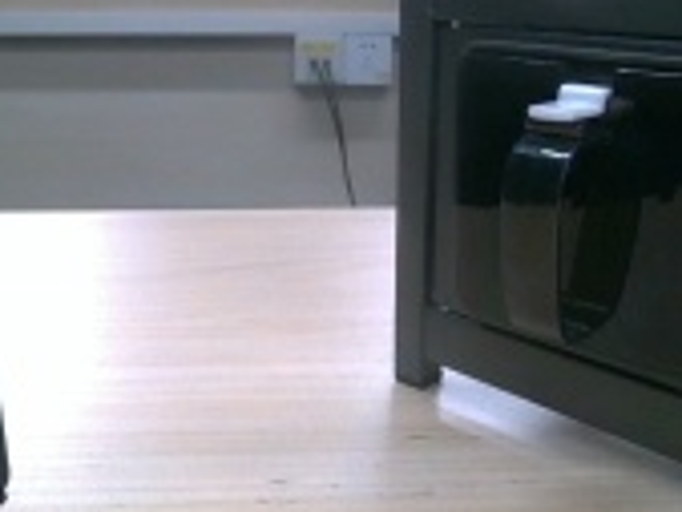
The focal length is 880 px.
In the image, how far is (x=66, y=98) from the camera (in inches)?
61.42

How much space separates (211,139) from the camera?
1.604 m

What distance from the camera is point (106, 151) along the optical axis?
1595 millimetres

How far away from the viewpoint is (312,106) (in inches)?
63.00

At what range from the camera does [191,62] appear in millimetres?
1560

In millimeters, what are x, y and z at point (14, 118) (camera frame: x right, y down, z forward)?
(-584, -244, 1561)

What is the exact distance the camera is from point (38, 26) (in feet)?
4.920

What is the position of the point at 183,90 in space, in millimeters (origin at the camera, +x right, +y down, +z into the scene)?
(-283, -296, 1573)

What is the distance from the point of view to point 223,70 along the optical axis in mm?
1569

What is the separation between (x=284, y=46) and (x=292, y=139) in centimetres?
16.7

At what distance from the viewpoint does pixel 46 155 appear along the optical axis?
1586mm

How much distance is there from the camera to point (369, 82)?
158.3 centimetres

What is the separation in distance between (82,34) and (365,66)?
0.498 m

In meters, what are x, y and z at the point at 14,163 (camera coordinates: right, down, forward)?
(-0.593, -0.168, 1.585)
